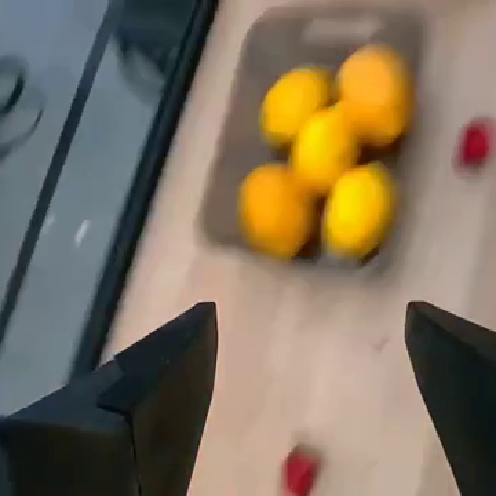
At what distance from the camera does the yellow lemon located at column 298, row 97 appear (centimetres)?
approx. 35.8 centimetres
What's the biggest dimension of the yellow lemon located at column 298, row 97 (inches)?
approx. 2.8 inches
